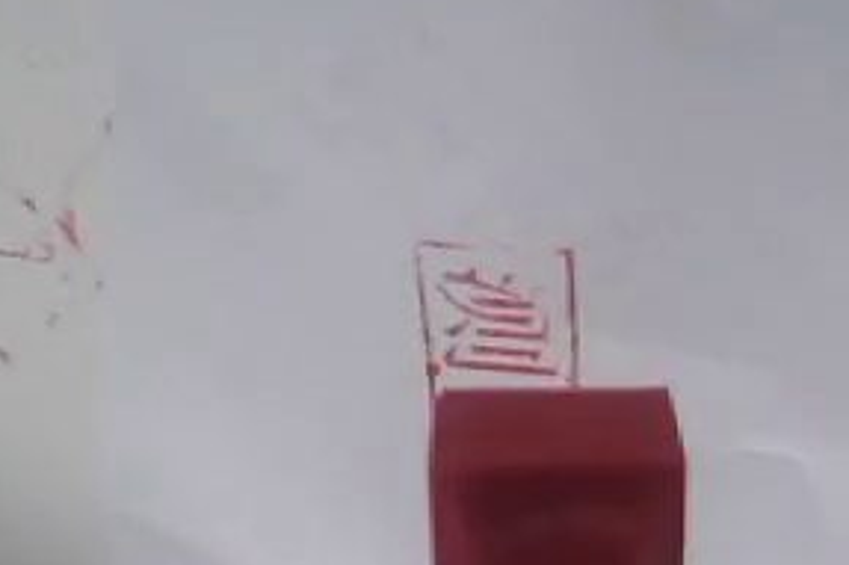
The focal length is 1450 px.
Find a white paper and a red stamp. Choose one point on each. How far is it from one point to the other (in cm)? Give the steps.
White paper: at (729, 19), depth ≈ 15.0 cm
Red stamp: at (498, 306), depth ≈ 17.5 cm
Offset across the image ≈ 3.7 cm
Depth offset = 17.5 − 15.0 = 2.5 cm
Total distance = √(offset across the image² + depth offset²) = √(3.7² + 2.5²) = 4.5 cm
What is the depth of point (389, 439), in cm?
19.0
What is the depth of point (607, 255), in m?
0.17
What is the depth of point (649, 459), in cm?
12.0
